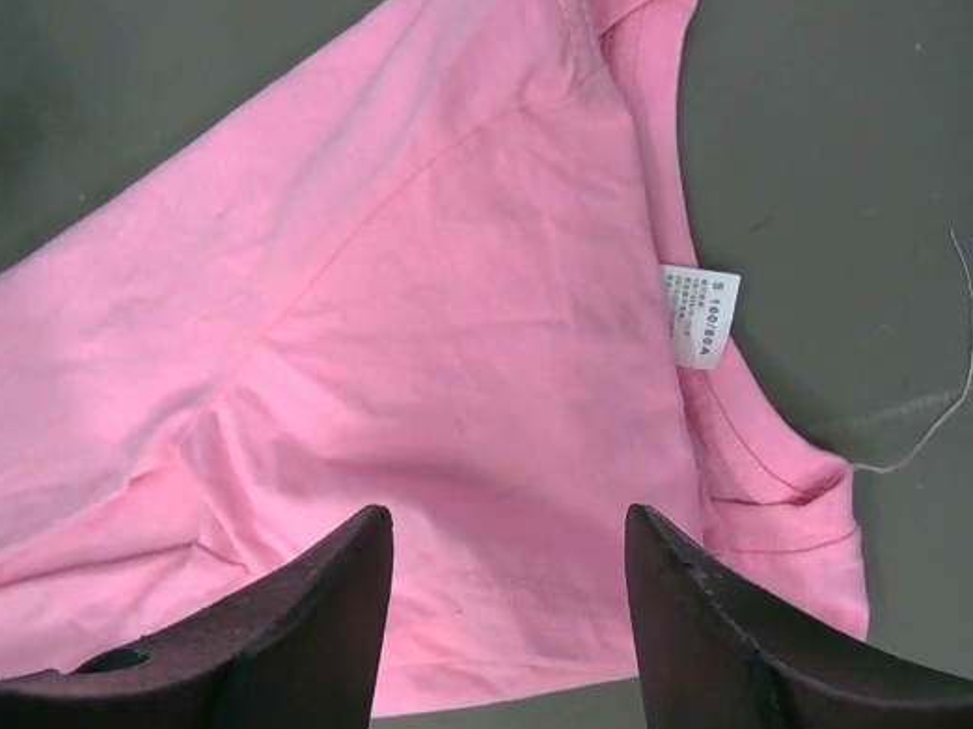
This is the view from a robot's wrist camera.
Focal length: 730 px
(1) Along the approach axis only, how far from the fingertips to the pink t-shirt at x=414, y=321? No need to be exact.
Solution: About 11 cm.
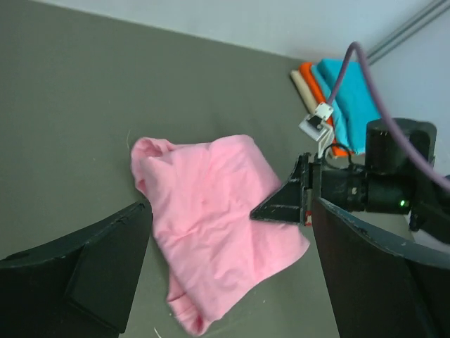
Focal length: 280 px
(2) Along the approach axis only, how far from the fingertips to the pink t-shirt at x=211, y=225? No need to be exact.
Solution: About 11 cm.
